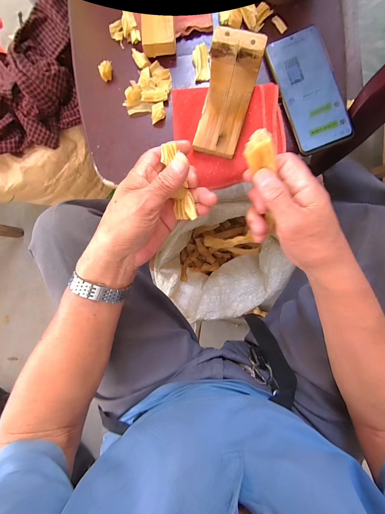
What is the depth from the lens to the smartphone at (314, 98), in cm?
31.2
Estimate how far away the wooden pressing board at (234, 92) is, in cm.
28.1
